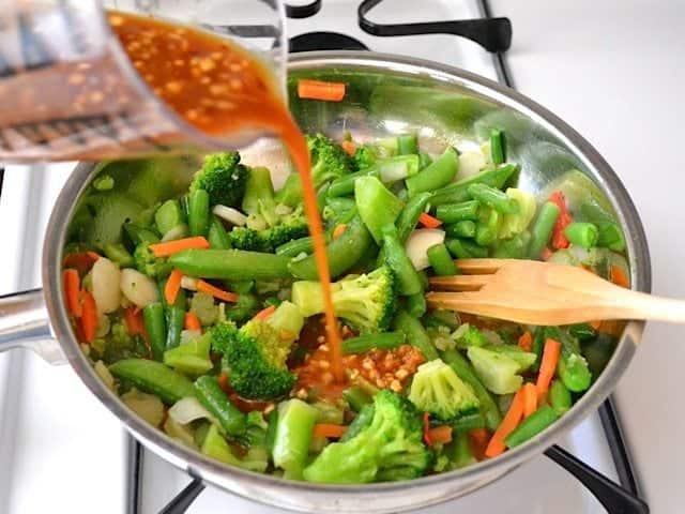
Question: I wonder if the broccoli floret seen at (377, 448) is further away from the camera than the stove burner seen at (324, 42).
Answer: Nope.

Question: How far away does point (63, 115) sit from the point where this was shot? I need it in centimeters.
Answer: 58.2 cm.

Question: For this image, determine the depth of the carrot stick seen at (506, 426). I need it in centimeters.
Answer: 72.7 cm.

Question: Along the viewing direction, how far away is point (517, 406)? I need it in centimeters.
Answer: 73.4 cm.

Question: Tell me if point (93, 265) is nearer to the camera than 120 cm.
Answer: Yep.

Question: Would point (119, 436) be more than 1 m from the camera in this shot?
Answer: Nope.

